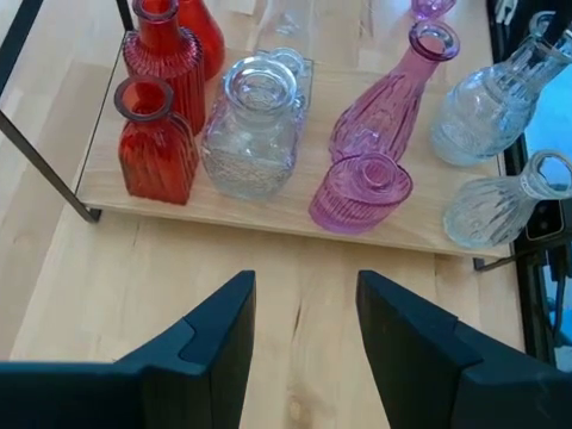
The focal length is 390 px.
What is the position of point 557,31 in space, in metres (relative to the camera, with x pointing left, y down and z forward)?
(-0.190, -0.128, 0.278)

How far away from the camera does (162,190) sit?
0.32 m

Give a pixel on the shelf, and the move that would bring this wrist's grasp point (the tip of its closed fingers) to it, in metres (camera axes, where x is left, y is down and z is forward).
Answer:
(279, 209), offset (0.012, -0.025, 0.242)

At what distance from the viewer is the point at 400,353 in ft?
0.26

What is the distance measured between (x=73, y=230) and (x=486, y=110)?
0.38 metres

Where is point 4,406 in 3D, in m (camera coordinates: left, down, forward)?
(0.027, 0.018, 0.035)

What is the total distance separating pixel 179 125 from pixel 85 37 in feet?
0.86

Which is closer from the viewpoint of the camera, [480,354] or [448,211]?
[480,354]

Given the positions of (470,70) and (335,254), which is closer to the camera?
(335,254)

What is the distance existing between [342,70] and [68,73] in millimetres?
304

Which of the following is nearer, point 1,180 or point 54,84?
point 1,180

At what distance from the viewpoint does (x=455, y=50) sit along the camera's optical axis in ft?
0.84

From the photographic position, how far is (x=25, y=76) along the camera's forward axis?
0.41 meters

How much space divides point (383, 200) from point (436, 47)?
0.11m

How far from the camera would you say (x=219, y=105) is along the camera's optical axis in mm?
264

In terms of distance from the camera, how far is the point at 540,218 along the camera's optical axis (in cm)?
41.4

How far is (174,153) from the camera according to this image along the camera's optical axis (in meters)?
0.29

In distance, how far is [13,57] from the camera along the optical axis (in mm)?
207
